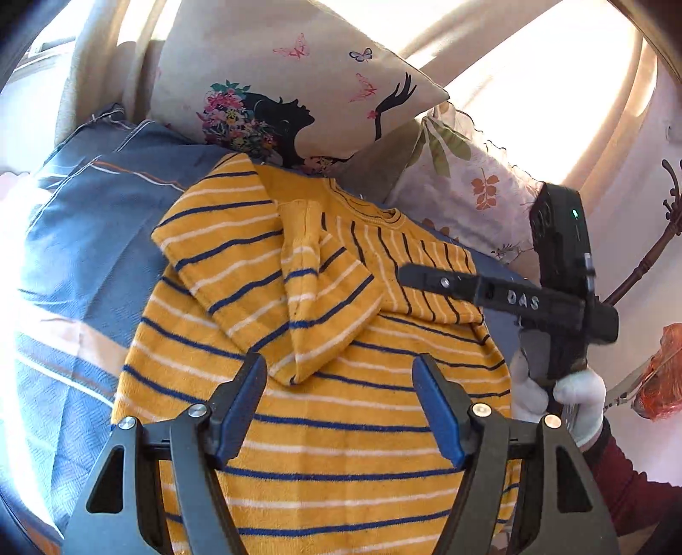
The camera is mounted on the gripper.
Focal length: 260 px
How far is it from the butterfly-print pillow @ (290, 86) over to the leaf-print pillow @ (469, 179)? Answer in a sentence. They're about 13.8 inches apart.
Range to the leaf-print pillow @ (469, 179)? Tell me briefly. Close to 16.4 inches.
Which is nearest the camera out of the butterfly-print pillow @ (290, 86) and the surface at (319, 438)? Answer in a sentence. Pretty sure it's the surface at (319, 438).
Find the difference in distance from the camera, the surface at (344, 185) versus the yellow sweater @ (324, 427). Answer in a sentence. It's 13.2 inches deeper.
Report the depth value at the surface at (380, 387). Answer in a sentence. The surface at (380, 387) sits about 8.3 inches away.
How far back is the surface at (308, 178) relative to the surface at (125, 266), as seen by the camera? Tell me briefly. 7.9 inches, approximately.
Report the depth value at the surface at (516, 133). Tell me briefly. Around 15.4 inches.
